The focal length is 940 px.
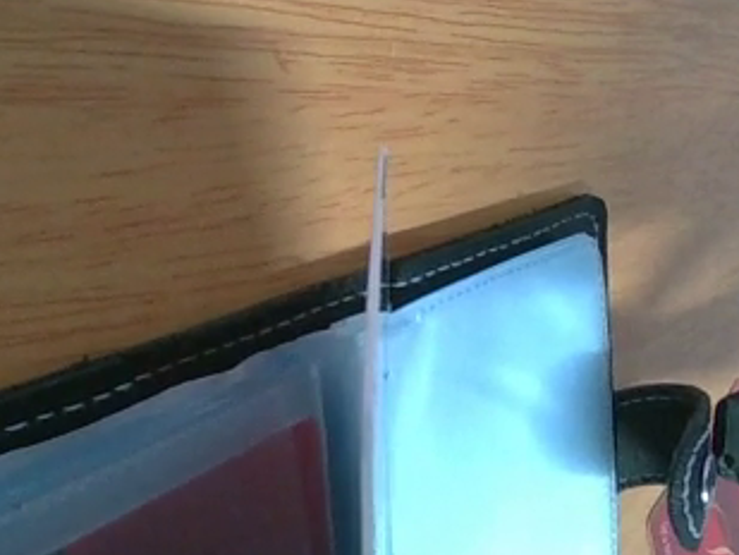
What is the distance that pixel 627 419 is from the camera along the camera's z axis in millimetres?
166

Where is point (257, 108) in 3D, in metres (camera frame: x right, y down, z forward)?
(-0.013, -0.019, 0.111)

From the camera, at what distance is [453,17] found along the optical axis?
0.14m

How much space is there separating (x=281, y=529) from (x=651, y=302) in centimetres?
11.3

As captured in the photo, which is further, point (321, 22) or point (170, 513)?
point (321, 22)

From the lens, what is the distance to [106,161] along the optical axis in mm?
96

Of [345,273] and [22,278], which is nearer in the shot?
[22,278]

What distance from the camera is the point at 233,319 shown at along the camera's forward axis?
0.11 metres

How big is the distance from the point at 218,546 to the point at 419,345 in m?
0.04

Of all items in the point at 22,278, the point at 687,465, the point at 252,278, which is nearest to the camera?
the point at 22,278

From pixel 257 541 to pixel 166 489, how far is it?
0.049 feet

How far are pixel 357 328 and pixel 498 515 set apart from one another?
0.04 metres

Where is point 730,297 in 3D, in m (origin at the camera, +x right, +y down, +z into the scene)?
(0.086, 0.005, 0.224)

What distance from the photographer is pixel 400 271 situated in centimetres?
12.9

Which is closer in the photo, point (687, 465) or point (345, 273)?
point (345, 273)

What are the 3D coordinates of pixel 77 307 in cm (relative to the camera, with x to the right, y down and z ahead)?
(-3.0, 0.3, 9.6)

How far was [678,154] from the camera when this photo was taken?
0.19 metres

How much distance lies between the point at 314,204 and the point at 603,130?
7.2 centimetres

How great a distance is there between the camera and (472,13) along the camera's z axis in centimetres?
13.8

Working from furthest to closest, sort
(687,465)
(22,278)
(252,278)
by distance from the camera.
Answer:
(687,465)
(252,278)
(22,278)

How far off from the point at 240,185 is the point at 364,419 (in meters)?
0.03

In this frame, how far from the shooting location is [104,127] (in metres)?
0.10

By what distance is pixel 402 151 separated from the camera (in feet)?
0.43
